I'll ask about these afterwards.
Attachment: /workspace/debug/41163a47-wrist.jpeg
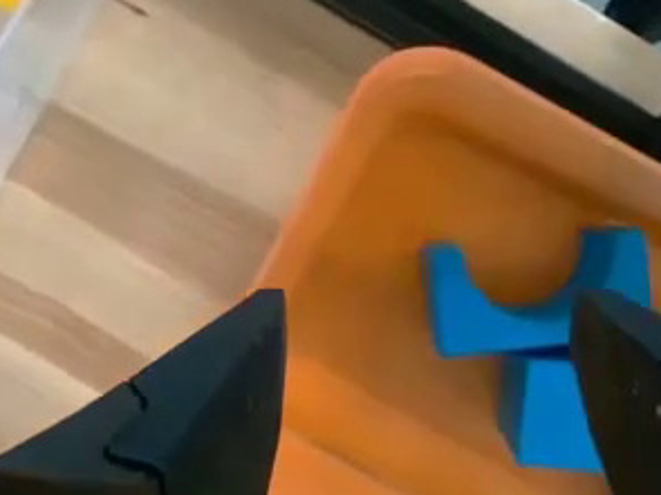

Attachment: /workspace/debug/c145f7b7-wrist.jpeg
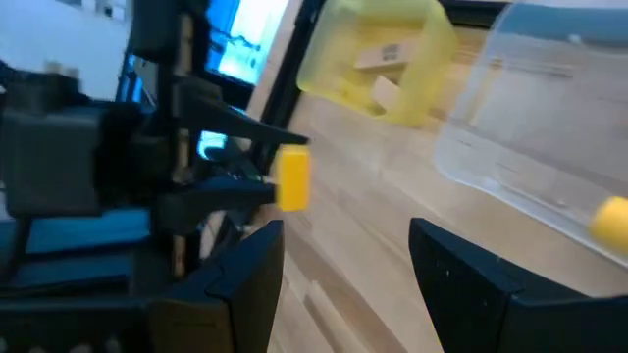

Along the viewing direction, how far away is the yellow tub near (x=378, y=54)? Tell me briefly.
Looks like 41 cm.

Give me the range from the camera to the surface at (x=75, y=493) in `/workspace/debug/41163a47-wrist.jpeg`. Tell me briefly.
Estimated at 5 cm.

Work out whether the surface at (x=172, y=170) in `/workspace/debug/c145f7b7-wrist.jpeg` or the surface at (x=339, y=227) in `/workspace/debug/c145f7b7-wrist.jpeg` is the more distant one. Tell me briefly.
Looks like the surface at (x=339, y=227) in `/workspace/debug/c145f7b7-wrist.jpeg`.

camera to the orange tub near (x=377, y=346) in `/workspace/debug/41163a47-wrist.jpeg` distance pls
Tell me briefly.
Its depth is about 24 cm.

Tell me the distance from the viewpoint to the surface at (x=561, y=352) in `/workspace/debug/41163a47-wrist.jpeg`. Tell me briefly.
Close to 21 cm.

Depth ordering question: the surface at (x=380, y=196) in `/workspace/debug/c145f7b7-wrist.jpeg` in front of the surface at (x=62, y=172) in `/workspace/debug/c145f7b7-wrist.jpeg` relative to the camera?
No.

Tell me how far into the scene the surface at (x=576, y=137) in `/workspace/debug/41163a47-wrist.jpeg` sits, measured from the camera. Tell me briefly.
Roughly 17 cm.

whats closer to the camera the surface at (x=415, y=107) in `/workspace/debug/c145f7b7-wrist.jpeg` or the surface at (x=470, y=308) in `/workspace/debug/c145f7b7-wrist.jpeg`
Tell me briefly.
That's the surface at (x=470, y=308) in `/workspace/debug/c145f7b7-wrist.jpeg`.

